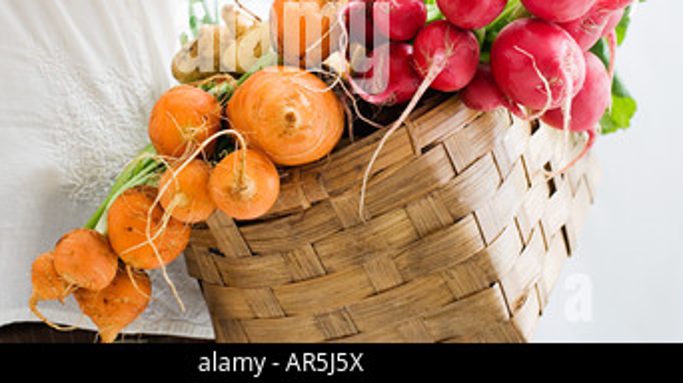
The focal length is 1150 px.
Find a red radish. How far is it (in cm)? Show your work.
Pixel: (436, 72)
Edge pixels: (360, 212), (462, 28)
Span in the image = √((462 - 360)² + (212 - 28)²) = 210 px
Actual span ≈ 12.0 cm
Distance = focal length × actual span / span in the image = 1150 × 12.0 / 210 = 65.7 cm
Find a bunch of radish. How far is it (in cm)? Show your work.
Pixel: (492, 14)
Edge pixels: (348, 6), (616, 26)
Span in the image = √((616 - 348)² + (26 - 6)²) = 269 px
Actual span ≈ 15.5 cm
Distance = focal length × actual span / span in the image = 1150 × 15.5 / 269 = 66.3 cm
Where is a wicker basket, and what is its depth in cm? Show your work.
Pixel: (406, 228)
Edge pixels: (214, 328), (578, 136)
Span in the image = √((578 - 214)² + (328 - 136)²) = 412 px
Actual span ≈ 25.1 cm
Distance = focal length × actual span / span in the image = 1150 × 25.1 / 412 = 70.1 cm
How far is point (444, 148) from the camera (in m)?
0.672
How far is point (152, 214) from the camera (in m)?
0.709
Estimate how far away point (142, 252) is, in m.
0.712
